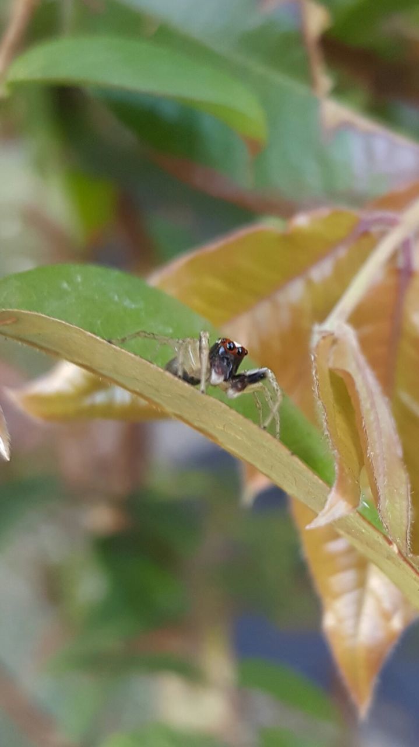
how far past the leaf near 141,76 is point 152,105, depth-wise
Looks like 4.4 cm.
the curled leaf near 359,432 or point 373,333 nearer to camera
Pretty sure it's the curled leaf near 359,432.
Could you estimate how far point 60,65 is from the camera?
I'd estimate 11.2 cm.
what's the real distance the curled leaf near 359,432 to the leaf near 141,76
Roughly 4.9 cm.
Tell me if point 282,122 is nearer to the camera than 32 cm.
Yes.
